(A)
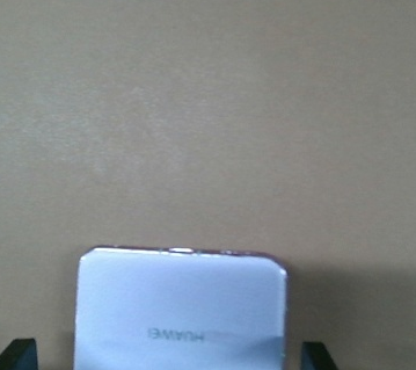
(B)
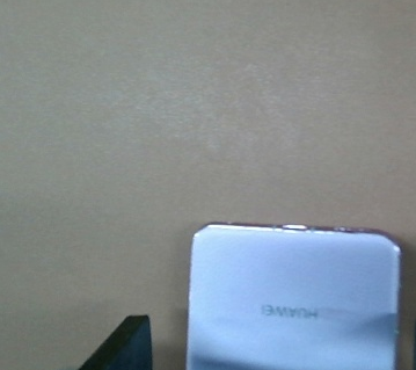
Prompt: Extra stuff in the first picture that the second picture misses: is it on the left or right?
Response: right

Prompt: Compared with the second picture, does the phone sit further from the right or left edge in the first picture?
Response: right

